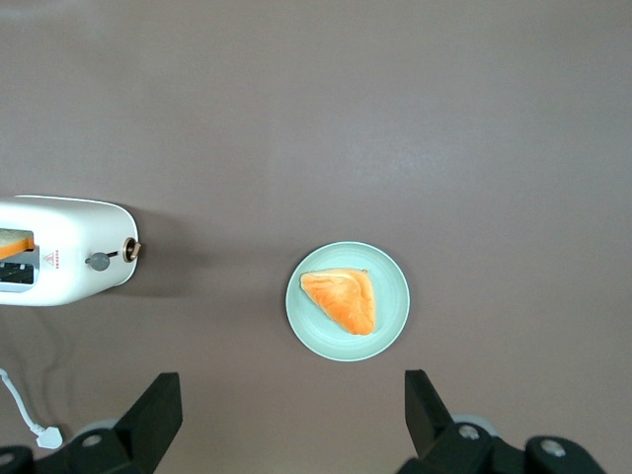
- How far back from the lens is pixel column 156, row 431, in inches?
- 4.6 in.
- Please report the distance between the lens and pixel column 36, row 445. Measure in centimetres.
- 66.1 cm.
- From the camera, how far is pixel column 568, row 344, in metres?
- 0.648 m.
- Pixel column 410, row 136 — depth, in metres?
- 0.611 m.
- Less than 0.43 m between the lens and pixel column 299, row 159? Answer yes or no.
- No.
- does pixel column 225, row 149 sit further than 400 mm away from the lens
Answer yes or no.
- Yes.
